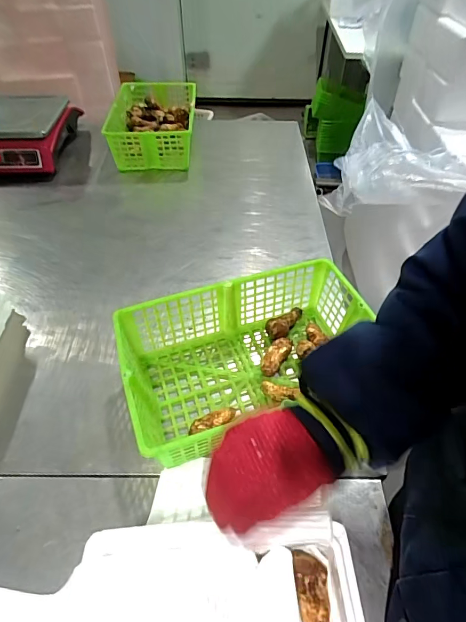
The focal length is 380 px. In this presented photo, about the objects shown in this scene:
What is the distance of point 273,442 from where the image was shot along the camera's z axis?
28.5cm

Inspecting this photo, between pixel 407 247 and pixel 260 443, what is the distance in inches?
47.23

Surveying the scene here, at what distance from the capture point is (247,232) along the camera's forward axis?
81.2cm

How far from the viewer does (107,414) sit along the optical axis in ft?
1.782

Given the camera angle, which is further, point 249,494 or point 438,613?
point 438,613

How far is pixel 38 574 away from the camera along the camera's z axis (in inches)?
16.31

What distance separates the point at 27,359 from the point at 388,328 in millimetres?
544

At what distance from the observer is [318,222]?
2.751 ft

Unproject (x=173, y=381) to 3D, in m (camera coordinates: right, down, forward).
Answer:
(-0.089, 0.105, 0.571)

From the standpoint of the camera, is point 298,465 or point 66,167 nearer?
point 298,465

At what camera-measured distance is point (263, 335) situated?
0.638 meters

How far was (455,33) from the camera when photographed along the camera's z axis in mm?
1004

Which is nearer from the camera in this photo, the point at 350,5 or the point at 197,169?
the point at 197,169

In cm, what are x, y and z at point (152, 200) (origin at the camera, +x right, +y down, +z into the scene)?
(-18.2, -25.1, 86.5)

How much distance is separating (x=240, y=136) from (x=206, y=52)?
1528mm

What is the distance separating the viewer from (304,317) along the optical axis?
25.77 inches

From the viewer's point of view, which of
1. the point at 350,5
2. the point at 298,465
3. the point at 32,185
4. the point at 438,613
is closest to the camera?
the point at 298,465

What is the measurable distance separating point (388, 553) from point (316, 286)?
1.227 feet

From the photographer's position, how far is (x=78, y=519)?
0.450 metres

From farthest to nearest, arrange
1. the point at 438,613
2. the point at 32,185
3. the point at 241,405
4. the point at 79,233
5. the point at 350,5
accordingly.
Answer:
the point at 350,5
the point at 32,185
the point at 79,233
the point at 241,405
the point at 438,613

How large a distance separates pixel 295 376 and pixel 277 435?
297 mm

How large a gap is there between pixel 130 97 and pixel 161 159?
284 mm

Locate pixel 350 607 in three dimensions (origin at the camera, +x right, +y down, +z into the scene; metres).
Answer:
(0.093, 0.235, 0.302)
